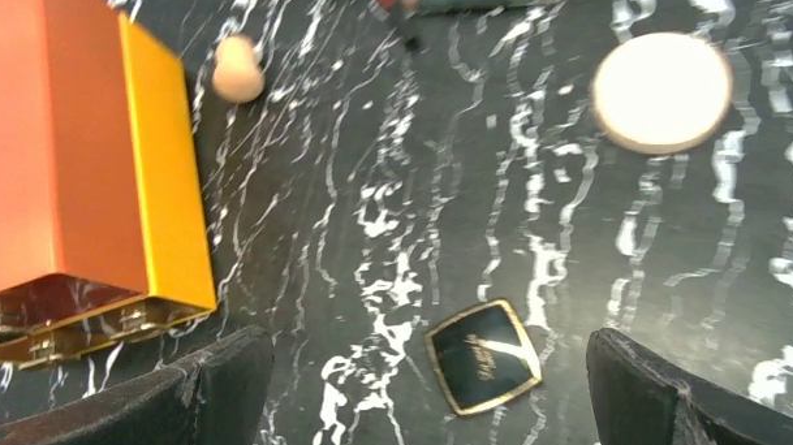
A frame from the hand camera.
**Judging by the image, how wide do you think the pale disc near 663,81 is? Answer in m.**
The pale disc near 663,81 measures 0.092 m across.

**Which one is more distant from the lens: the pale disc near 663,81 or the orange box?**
When the pale disc near 663,81 and the orange box are compared by camera distance, the farther is the pale disc.

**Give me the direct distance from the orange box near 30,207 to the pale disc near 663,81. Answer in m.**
Between the orange box near 30,207 and the pale disc near 663,81, the distance is 0.402 m.

